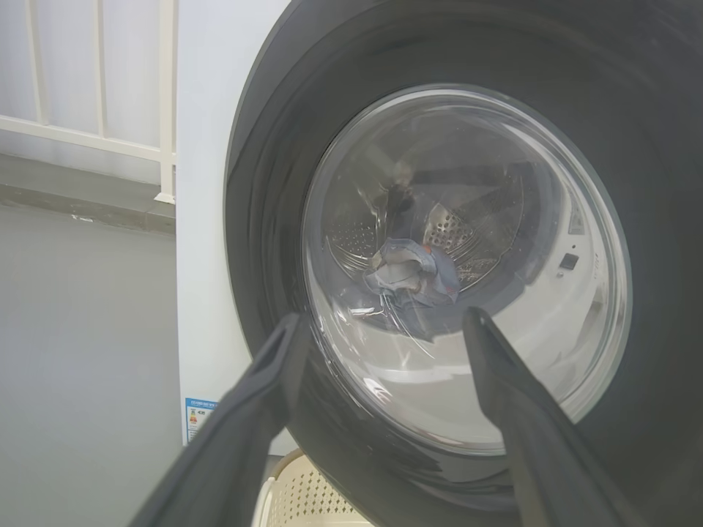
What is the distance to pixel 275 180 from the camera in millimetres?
355

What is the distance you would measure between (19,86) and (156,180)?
0.40 metres

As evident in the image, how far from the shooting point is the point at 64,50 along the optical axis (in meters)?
0.95

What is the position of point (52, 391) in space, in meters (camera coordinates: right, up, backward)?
(-0.489, -0.211, -0.627)

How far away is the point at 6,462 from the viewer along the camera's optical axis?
517 millimetres

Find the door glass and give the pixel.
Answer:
(469,263)

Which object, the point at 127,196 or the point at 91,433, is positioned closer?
the point at 91,433

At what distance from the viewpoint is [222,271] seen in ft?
1.40

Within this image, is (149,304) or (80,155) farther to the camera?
(80,155)

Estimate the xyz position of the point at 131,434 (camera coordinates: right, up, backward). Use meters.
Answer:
(-0.339, -0.265, -0.588)

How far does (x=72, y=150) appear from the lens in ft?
3.74

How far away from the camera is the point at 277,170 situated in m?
0.35

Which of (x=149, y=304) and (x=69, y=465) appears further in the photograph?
(x=149, y=304)

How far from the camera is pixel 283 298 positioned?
0.41 m

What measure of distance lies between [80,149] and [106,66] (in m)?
0.30

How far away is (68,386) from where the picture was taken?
0.64 meters

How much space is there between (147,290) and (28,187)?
53.3 centimetres

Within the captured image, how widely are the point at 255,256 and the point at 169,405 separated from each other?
40.8 centimetres
